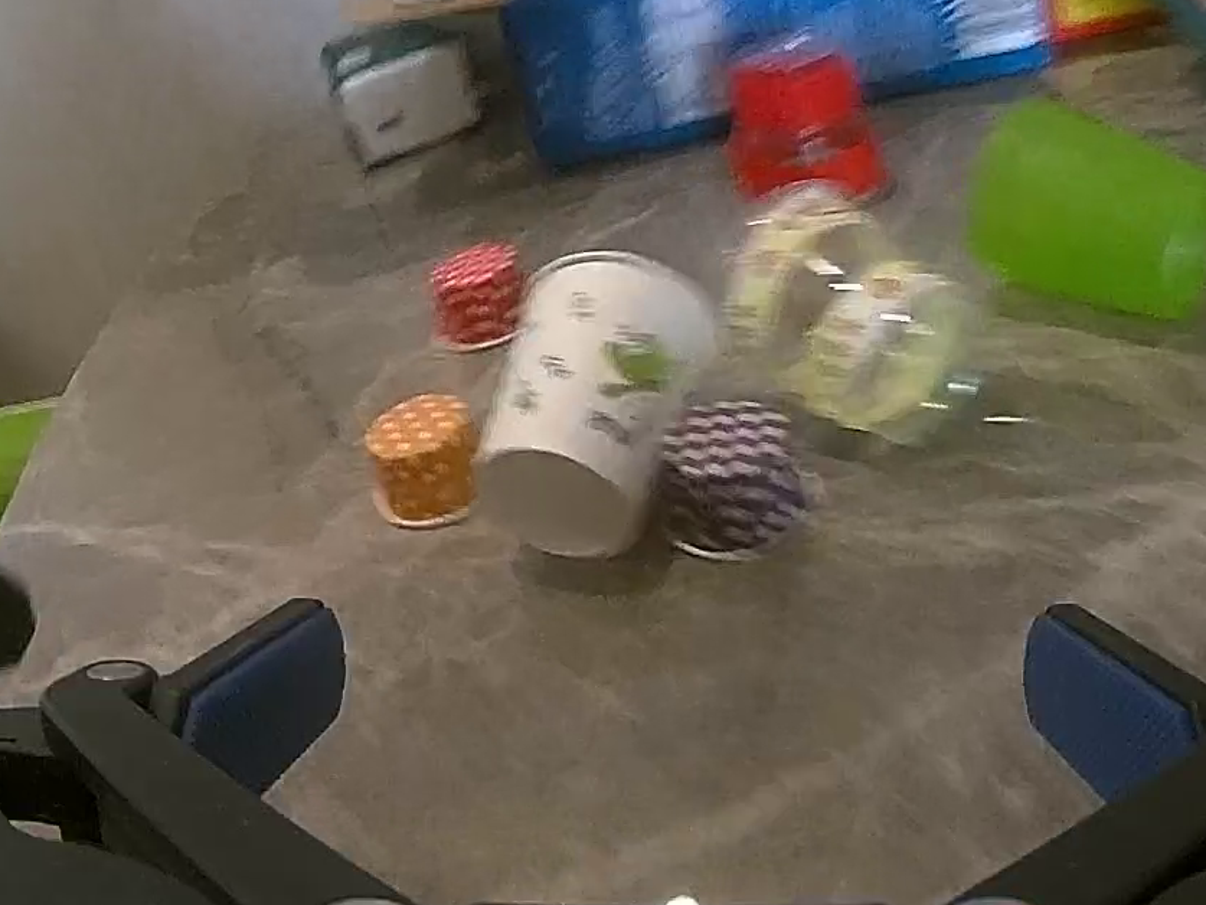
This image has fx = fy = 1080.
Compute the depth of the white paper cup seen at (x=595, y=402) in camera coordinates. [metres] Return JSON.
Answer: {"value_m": 0.320}
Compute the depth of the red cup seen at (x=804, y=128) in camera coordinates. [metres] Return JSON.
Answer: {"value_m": 0.492}
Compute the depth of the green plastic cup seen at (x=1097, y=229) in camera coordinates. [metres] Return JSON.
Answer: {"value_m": 0.365}
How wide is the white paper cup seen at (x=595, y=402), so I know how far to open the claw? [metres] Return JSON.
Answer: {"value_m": 0.057}
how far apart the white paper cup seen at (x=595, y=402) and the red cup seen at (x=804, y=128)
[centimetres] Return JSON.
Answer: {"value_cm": 22.5}
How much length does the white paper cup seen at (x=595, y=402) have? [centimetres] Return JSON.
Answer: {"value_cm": 10.2}
